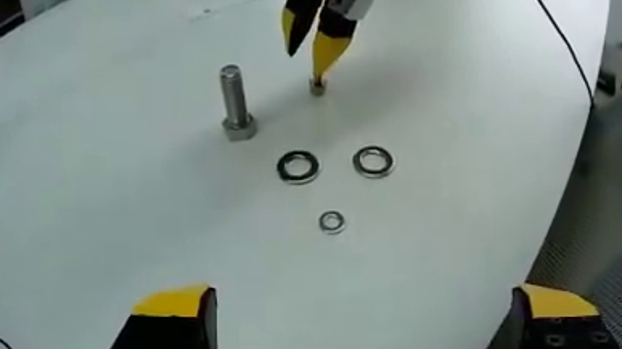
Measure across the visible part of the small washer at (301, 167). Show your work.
Actual size ≈ 3.5 cm
Endpoints: (277, 167), (319, 167)
Apparent size = 319 - 277 = 42 px
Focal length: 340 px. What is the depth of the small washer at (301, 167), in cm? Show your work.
Distance = focal length · actual size / apparent size = 340 · 3.5 / 42 = 28.3 cm
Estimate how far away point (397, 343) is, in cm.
17.9
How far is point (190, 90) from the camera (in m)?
0.348
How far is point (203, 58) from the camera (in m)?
0.400
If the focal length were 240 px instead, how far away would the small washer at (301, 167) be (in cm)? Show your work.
Distance = focal length · actual size / apparent size = 240 · 3.5 / 42 = 20.0 cm
